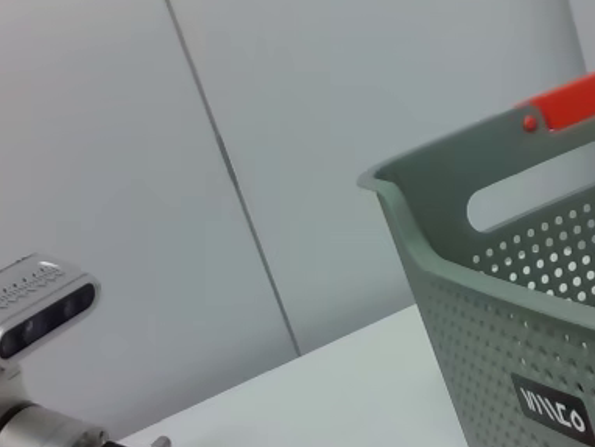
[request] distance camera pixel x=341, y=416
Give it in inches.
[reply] 27.8 in.
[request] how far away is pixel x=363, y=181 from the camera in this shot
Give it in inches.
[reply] 19.7 in.
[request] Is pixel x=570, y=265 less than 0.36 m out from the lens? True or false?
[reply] False.
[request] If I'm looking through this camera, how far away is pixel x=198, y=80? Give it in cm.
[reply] 83.9 cm.
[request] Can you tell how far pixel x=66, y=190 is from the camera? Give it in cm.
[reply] 82.1 cm.
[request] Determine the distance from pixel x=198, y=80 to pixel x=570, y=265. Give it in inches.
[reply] 15.5 in.
